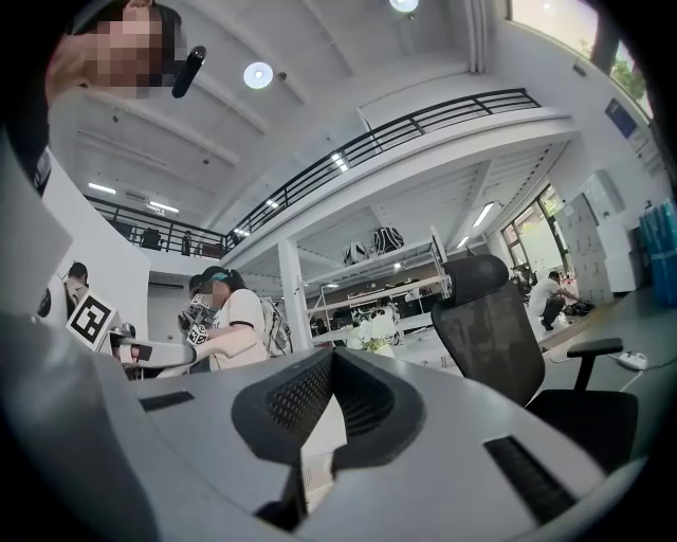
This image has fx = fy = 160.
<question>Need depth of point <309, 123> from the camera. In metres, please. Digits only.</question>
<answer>3.040</answer>
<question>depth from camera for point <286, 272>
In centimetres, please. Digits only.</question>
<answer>237.4</answer>
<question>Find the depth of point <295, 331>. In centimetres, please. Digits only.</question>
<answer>212.5</answer>
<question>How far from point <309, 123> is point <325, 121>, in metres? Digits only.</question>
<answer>0.474</answer>
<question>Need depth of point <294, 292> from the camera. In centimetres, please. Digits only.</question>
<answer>224.8</answer>
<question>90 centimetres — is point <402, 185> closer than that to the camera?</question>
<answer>Nope.</answer>
